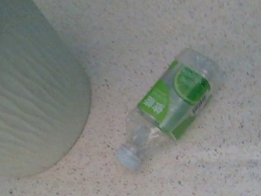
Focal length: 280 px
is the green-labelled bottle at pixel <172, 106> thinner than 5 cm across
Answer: No
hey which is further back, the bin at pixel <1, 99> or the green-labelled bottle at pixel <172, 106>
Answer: green-labelled bottle
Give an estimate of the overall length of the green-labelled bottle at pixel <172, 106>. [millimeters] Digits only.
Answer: 159
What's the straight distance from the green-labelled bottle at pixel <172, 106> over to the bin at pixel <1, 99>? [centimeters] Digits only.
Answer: 17.5
